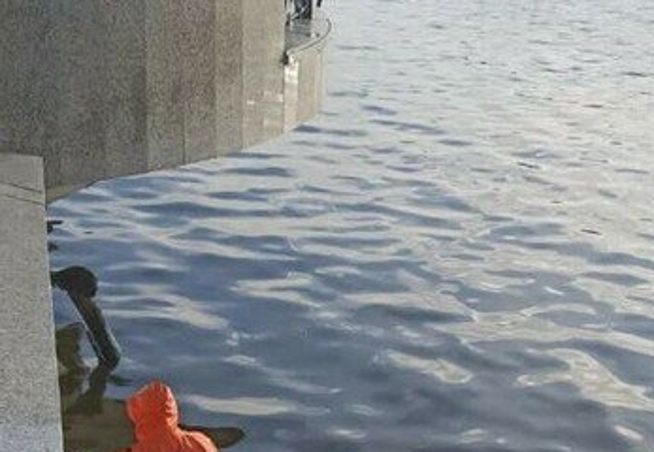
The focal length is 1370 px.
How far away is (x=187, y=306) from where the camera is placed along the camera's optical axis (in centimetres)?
1046

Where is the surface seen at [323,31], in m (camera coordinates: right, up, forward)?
(-0.03, 1.62, 11.45)

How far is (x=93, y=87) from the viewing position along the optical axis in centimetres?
812

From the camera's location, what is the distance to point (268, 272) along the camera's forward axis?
11237 mm

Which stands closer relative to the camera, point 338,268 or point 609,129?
point 338,268

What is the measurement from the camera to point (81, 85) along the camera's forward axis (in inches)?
318

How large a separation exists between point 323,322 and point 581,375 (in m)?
1.96

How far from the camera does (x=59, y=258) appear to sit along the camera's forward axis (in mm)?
11440

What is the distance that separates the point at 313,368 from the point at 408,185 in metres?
4.90

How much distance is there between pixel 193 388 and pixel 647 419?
293 cm

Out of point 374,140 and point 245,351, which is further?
point 374,140

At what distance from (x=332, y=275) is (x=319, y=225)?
1.46 m

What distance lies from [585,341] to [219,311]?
8.90 ft

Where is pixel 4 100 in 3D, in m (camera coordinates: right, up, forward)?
(-1.79, 0.70, 7.93)

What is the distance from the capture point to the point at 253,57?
30.3 feet

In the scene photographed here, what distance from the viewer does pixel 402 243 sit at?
39.6 ft

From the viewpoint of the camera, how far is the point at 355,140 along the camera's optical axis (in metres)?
15.9

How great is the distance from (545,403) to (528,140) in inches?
300

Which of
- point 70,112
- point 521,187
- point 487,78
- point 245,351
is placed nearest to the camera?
point 70,112

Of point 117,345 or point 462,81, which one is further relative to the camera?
point 462,81

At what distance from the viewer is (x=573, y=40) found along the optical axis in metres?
24.8

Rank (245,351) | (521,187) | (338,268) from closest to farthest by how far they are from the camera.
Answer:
1. (245,351)
2. (338,268)
3. (521,187)

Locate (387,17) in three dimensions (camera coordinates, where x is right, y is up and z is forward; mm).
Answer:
(1129, 3902, 25707)
